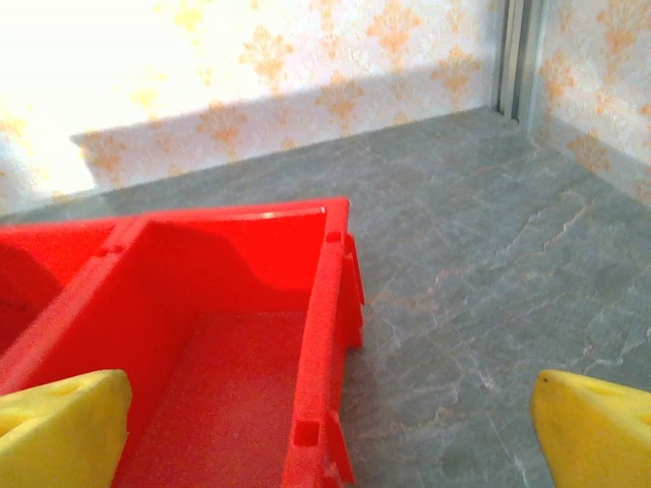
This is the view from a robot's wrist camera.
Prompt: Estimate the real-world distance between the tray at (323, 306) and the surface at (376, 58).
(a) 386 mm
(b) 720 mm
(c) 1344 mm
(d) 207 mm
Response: (a) 386 mm

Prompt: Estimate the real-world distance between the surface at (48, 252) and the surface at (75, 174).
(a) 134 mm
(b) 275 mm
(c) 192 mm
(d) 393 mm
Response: (b) 275 mm

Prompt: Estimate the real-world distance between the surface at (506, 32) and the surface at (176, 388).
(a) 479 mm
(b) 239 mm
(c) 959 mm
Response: (a) 479 mm

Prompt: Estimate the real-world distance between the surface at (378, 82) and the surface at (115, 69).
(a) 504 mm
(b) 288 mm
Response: (b) 288 mm

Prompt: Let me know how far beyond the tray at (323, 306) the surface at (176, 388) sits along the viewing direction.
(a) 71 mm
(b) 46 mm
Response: (a) 71 mm

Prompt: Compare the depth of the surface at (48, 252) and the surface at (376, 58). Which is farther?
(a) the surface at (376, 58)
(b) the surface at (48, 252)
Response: (a) the surface at (376, 58)

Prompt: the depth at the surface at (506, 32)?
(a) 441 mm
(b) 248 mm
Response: (a) 441 mm

